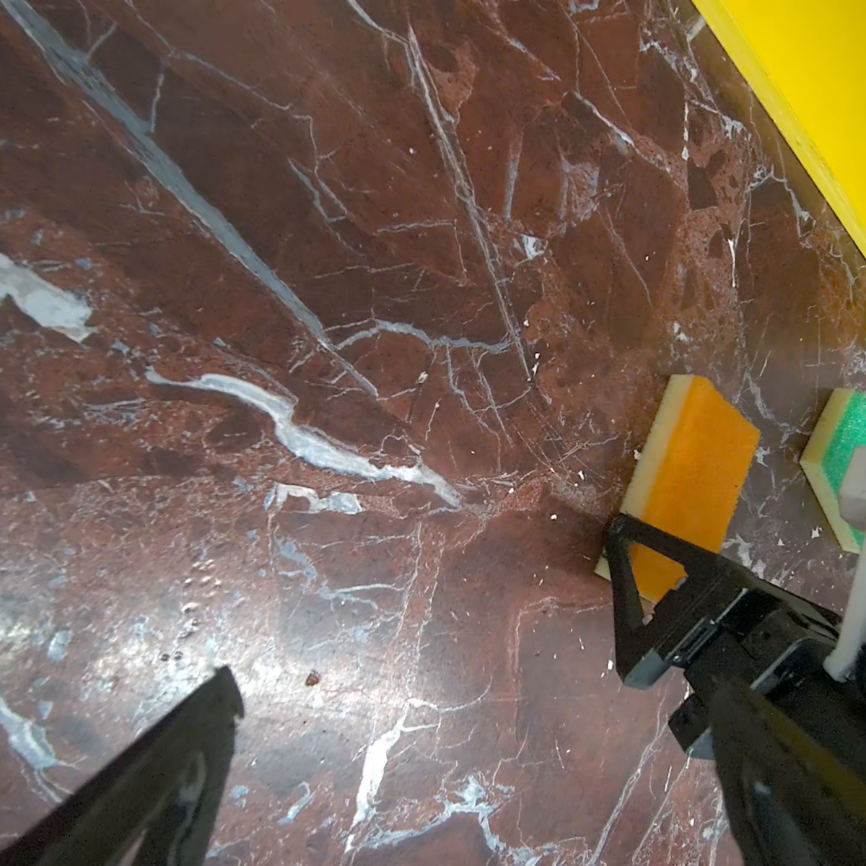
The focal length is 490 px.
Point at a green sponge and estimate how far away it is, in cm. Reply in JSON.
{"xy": [846, 428], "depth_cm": 35.3}
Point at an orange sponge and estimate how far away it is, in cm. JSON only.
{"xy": [702, 440], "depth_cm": 26.7}
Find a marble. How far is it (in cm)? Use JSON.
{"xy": [250, 296], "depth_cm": 17.0}
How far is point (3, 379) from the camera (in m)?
0.14
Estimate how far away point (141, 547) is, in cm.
16.0
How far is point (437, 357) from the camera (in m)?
0.21
